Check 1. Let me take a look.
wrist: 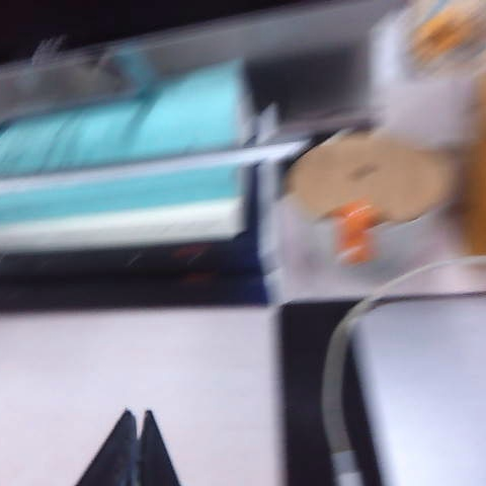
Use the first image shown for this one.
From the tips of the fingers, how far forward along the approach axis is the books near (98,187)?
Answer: 10.5 inches
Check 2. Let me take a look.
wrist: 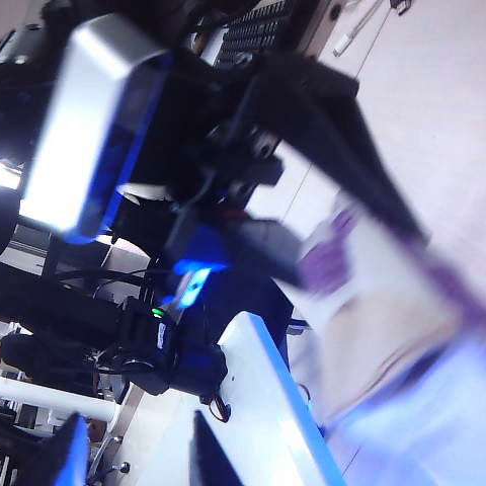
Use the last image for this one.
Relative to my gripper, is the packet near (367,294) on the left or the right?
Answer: right
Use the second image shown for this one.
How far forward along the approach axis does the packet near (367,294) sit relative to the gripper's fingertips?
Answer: 1.9 inches
